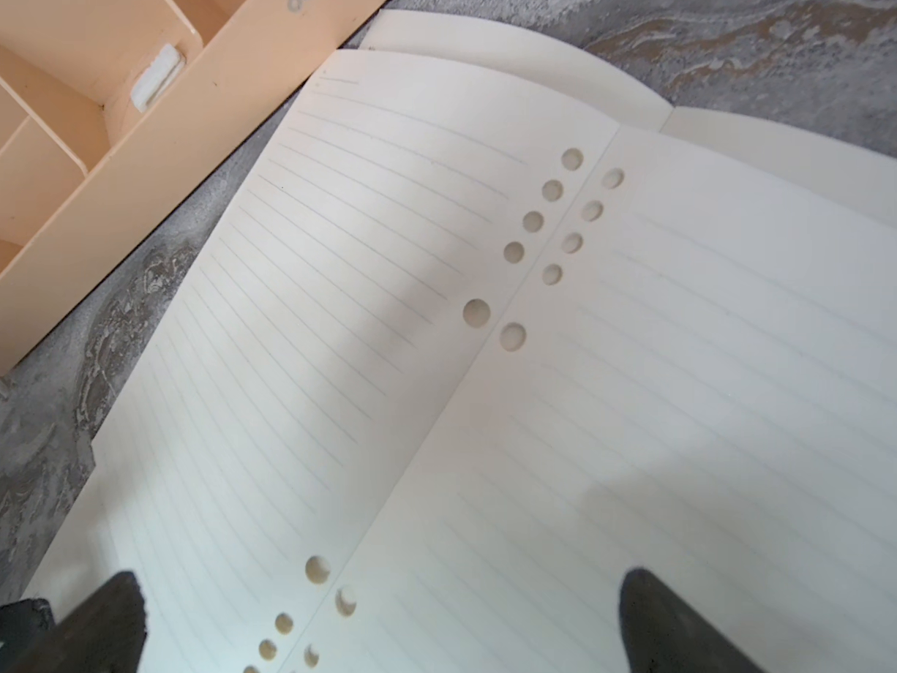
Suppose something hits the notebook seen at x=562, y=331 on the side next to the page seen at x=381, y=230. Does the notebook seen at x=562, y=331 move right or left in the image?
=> right
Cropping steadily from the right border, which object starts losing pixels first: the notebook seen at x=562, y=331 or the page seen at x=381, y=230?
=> the notebook
